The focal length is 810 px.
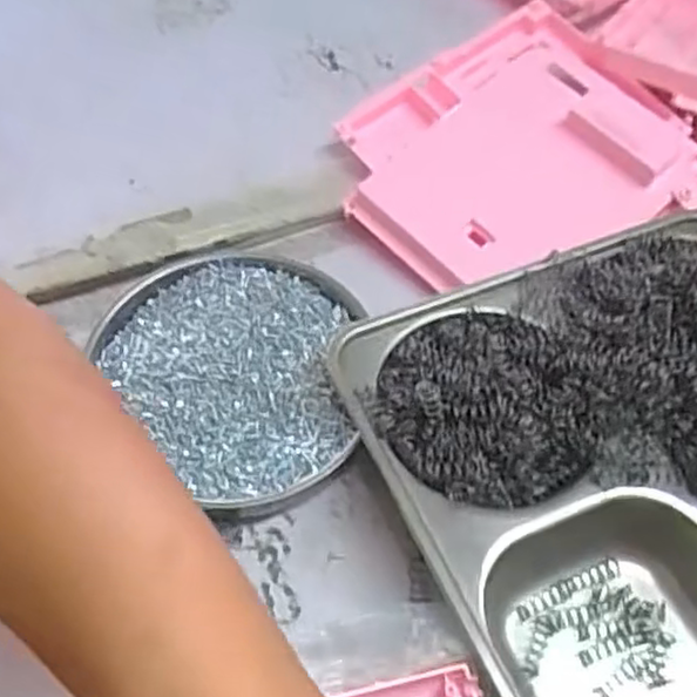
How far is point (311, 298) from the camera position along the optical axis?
40.1 centimetres

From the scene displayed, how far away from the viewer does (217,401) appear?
1.219ft

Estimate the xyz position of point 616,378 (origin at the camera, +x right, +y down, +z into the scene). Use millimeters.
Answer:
(110, 12, 333)

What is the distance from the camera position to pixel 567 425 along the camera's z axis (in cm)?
32.9

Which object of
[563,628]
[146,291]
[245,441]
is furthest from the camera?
[146,291]

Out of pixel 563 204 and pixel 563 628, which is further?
pixel 563 204

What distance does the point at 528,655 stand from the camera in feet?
1.05

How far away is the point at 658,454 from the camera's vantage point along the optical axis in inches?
12.92

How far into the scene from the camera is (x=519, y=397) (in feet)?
1.09

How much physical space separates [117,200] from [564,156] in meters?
0.25

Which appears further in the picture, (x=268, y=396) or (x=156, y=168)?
(x=156, y=168)

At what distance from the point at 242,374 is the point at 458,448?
0.11m

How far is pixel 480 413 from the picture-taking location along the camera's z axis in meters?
0.33

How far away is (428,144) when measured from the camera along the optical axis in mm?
467

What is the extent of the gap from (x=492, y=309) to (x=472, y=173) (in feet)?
0.43

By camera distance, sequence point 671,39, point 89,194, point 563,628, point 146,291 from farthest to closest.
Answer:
point 671,39
point 89,194
point 146,291
point 563,628

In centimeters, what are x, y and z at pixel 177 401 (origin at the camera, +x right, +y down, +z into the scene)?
(-7.7, 2.4, 36.5)

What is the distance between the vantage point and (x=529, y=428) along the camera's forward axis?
1.072 feet

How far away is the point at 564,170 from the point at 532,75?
59 millimetres

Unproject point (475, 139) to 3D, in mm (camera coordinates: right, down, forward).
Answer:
(73, -120, 466)

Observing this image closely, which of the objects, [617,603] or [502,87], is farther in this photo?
[502,87]

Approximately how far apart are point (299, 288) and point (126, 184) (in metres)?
0.13

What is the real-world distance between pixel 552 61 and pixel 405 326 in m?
0.20
